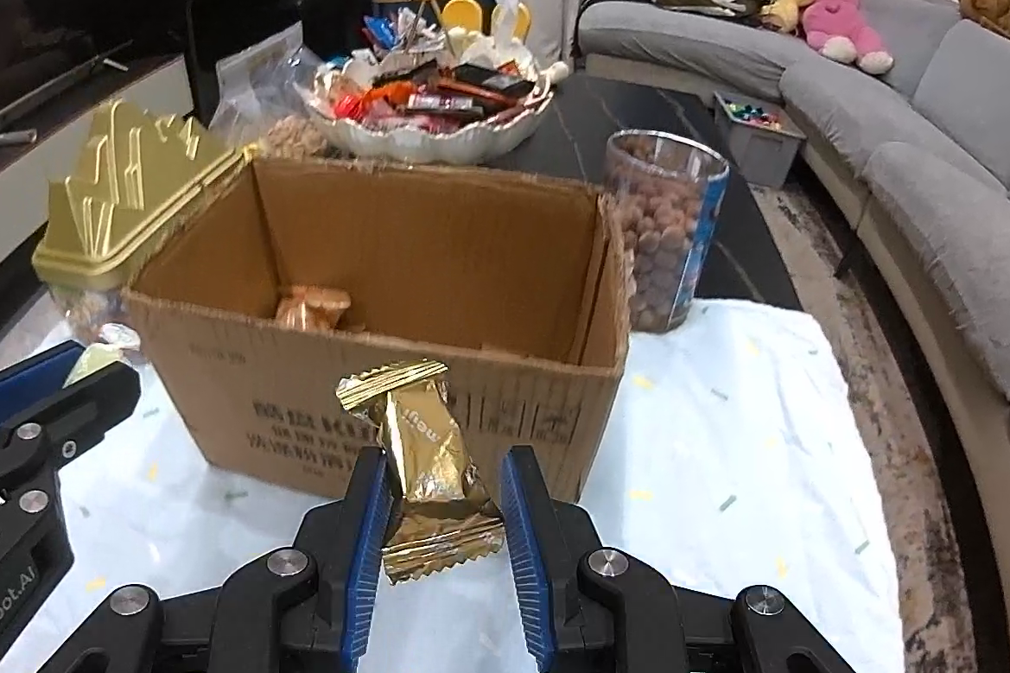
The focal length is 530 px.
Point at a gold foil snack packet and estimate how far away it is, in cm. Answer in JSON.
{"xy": [448, 517], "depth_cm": 11.6}
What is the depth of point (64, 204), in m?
0.326
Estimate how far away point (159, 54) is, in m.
1.479
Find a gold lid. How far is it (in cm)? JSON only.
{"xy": [142, 177], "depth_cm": 36.9}
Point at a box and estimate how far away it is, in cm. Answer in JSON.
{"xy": [497, 275], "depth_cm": 34.5}
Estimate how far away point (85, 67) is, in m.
1.324
